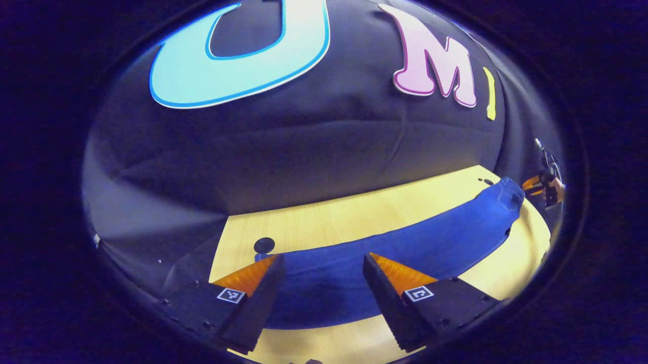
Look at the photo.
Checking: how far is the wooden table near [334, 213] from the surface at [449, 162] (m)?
0.455
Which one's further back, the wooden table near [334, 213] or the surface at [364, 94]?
wooden table near [334, 213]
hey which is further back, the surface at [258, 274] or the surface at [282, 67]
surface at [282, 67]
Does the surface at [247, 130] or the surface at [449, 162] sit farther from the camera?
surface at [449, 162]
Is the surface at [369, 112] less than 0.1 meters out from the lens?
no
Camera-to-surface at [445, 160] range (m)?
0.425
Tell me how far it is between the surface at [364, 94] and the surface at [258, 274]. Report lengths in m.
0.305
